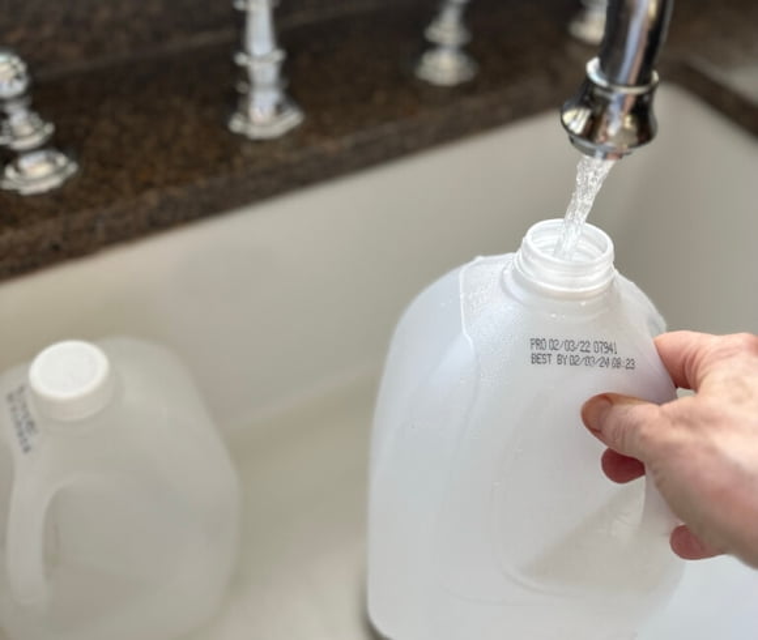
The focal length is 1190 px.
Which one's nearer, the white jug cap or the surface at (226,157)? the white jug cap
Is the surface at (196,344) or is the milk jug handle the farther one from the camera? the surface at (196,344)
Which is the more faraway one, the surface at (476,523) or the surface at (262,16)? the surface at (262,16)
Camera distance of the milk jug neck at (563,269)? Roughly is fine. 49cm
